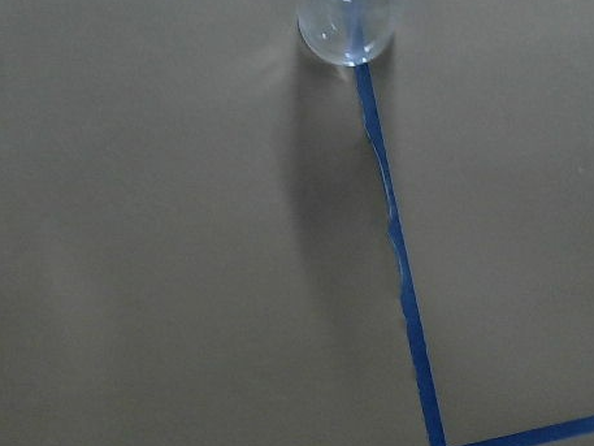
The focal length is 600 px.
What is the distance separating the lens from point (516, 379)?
38.4 centimetres

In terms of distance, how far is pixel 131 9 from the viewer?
38.1 centimetres

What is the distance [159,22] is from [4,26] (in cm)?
9.8

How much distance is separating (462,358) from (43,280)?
0.269m

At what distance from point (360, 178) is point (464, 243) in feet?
0.258

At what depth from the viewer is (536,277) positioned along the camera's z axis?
0.383 meters

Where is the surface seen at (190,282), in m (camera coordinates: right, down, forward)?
(-0.067, 0.038, 0.383)

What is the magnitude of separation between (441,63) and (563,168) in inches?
4.10

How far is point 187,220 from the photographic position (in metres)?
0.383

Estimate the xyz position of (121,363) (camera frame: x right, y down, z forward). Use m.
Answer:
(-0.110, 0.088, 0.383)

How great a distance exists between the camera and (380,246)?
38.3cm

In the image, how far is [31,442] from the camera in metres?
0.384

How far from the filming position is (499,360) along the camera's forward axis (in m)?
0.384

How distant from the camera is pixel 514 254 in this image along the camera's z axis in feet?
1.257

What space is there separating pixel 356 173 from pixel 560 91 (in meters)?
0.143

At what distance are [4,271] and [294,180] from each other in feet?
0.625

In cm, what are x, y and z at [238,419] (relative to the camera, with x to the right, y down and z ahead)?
(-3.7, 12.3, 38.4)

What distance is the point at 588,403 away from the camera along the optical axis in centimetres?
38.4
